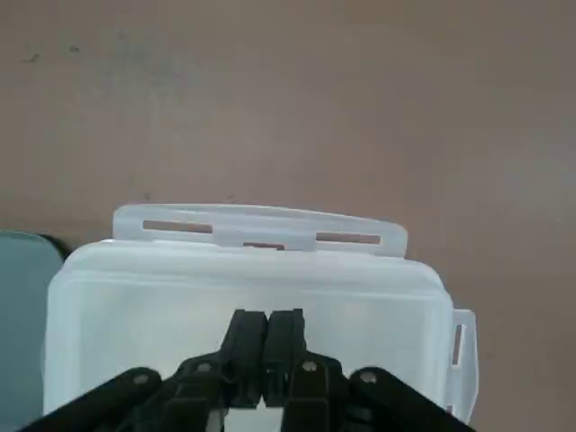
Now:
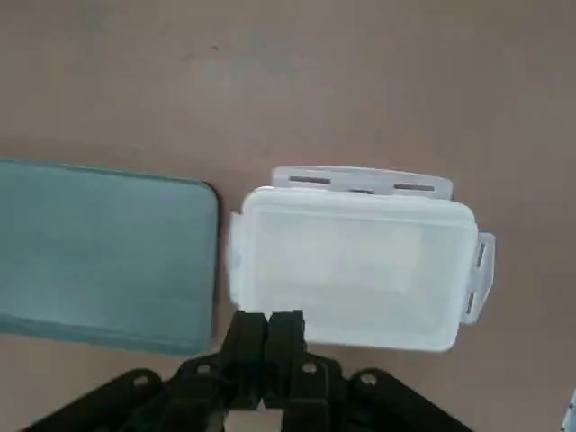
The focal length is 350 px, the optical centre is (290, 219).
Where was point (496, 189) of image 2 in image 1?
[459, 243]
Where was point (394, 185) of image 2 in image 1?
[317, 236]
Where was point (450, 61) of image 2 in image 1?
[389, 80]
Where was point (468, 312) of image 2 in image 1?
hidden
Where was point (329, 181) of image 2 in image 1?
[210, 229]
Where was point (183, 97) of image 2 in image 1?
[17, 113]
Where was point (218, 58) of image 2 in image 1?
[74, 61]
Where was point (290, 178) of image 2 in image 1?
[144, 224]
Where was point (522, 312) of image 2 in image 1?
[509, 413]
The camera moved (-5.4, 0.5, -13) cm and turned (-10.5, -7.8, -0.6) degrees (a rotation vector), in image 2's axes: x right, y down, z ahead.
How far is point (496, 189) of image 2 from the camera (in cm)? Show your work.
In image 1: (459, 243)
Lens distortion: small
With the camera's turn undone = (459, 243) rotated by (10.5, 7.8, 0.6) degrees = (523, 180)
Parallax in x = 523 − 496 = 27 px
Pixels from centre = 523 − 290 = 233 px
Depth = (focal length × move right − pixels from centre × move ahead) / parallax = (350 × (-5.4) − 233 × (-13)) / 27 = (-1890 − (-3029)) / 27 = 1139 / 27 = 42.2 cm
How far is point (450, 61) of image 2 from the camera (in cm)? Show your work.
In image 1: (389, 80)
Lens distortion: small
With the camera's turn undone = (389, 80) rotated by (10.5, 7.8, 0.6) degrees = (458, -10)
Parallax in y = -10 − 61 = -71 px
Pixels from centre = -10 − 219 = -229 px
Depth = (focal length × move down − pixels from centre × move ahead) / parallax = (350 × 0.5 − (-229) × (-13)) / (-71) = (175 − 2977) / (-71) = -2802 / (-71) = 39.5 cm
